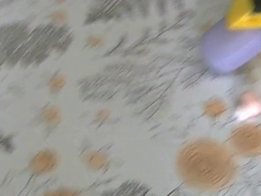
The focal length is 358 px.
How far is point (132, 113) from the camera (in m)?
0.29
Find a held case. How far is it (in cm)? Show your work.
Pixel: (233, 47)
Opposite edges: (201, 42), (257, 54)
Size in the image = √((257 − 201)² + (54 − 42)²) = 57 px
Actual size ≈ 4.8 cm
Distance = focal length × actual size / size in the image = 358 × 4.8 / 57 = 30.1 cm
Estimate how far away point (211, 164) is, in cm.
25.6
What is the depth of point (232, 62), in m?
0.30
